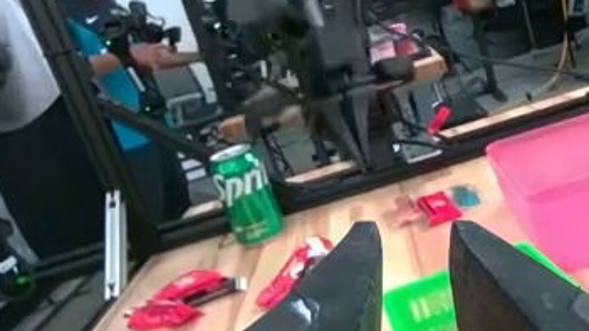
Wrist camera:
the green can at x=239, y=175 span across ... 5.9 centimeters
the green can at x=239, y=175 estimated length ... 12.5 centimeters
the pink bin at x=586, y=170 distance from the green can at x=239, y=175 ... 40.4 centimeters
